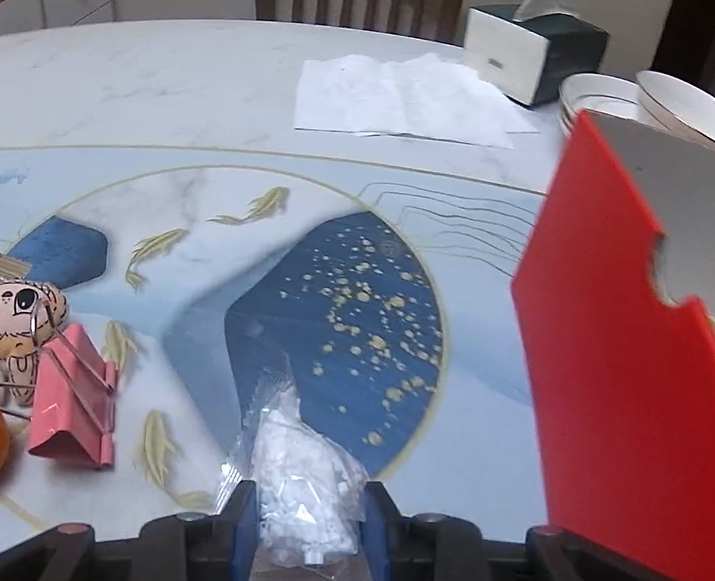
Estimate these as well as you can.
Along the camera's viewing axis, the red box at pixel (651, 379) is 0.14m out.
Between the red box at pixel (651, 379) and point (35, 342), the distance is 0.23m.
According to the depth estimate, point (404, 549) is 0.09m from the camera.
